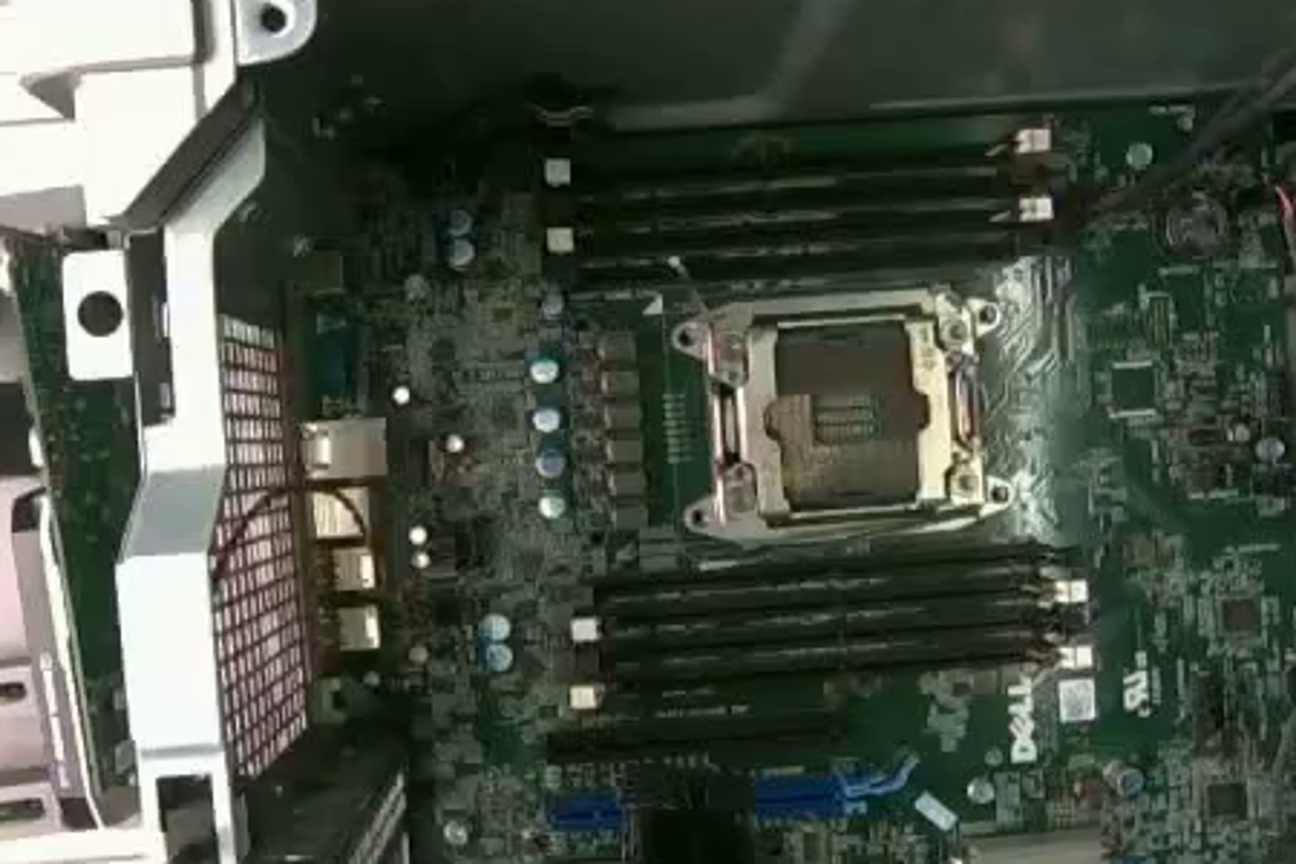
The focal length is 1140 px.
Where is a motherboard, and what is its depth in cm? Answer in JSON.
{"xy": [825, 482], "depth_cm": 35.3}
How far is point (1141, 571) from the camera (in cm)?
35.8
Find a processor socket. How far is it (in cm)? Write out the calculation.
Pixel: (842, 396)
Endpoints: (713, 423), (977, 402)
Size in the image = √((977 - 713)² + (423 - 402)²) = 265 px
Physical size ≈ 8.3 cm
Distance from the camera = focal length × physical size / size in the image = 1140 × 8.3 / 265 = 35.7 cm
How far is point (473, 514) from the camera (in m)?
0.355
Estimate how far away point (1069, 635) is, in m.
0.354
